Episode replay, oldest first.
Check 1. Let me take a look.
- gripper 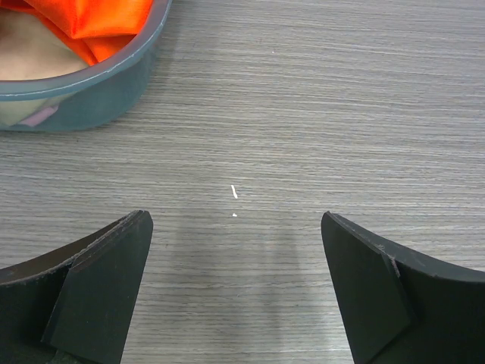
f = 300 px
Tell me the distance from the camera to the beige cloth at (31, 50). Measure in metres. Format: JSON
{"answer_m": 0.203}
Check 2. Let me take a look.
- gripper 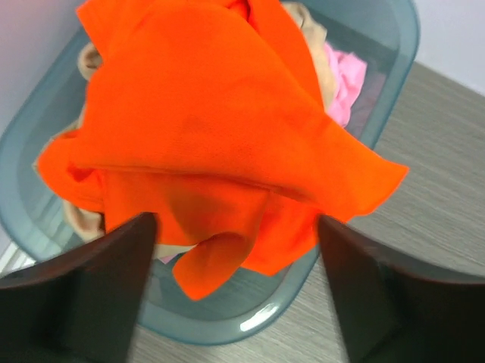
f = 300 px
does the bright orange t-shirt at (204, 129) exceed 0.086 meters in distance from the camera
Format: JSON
{"answer": true}
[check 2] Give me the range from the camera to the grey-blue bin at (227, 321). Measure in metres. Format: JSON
{"answer_m": 0.208}
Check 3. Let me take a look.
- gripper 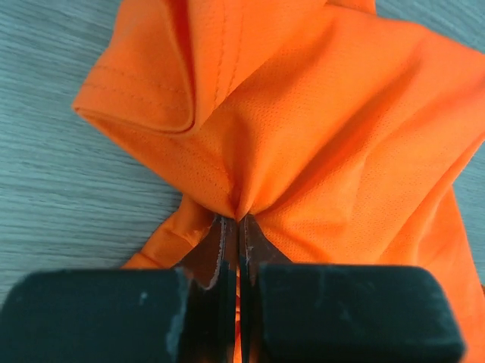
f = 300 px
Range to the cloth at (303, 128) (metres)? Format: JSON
{"answer_m": 0.134}
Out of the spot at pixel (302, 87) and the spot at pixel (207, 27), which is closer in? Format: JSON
{"answer": "spot at pixel (207, 27)"}
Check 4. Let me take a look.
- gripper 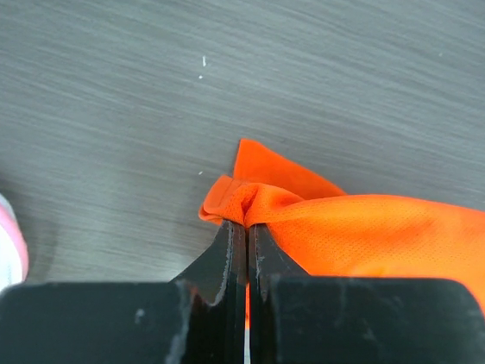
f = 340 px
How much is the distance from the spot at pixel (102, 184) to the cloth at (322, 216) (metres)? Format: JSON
{"answer_m": 0.261}
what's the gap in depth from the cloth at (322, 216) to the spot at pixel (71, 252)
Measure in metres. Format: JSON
{"answer_m": 0.187}
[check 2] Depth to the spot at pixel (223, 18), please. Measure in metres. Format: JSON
{"answer_m": 0.147}
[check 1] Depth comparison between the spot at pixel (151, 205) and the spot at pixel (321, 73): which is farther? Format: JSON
{"answer": "spot at pixel (321, 73)"}
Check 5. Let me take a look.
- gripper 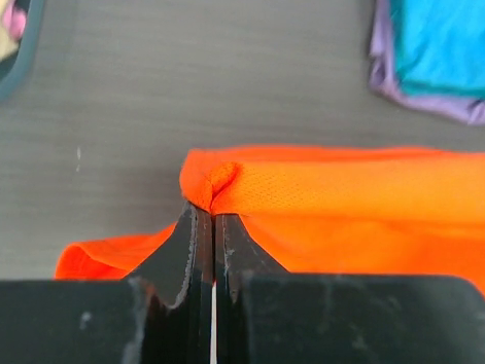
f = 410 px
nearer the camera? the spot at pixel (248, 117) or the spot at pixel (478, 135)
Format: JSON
{"answer": "spot at pixel (248, 117)"}
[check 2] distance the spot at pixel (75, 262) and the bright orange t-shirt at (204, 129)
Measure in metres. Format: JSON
{"answer_m": 0.079}
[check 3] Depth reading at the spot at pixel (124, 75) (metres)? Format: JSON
{"answer_m": 0.111}
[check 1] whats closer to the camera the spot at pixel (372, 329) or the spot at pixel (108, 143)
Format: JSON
{"answer": "spot at pixel (372, 329)"}
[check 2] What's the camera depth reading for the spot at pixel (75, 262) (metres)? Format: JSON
{"answer_m": 0.082}
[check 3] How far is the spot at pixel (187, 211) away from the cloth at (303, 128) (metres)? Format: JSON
{"answer_m": 0.067}
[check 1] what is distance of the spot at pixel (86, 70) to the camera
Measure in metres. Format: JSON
{"answer_m": 0.156}
